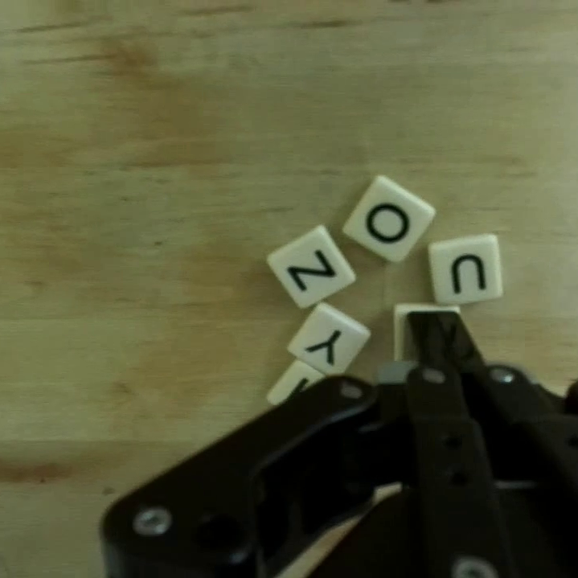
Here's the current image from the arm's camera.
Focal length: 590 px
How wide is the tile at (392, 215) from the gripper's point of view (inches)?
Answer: Maybe 0.7 inches.
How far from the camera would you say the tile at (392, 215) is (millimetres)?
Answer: It's about 157 millimetres away.
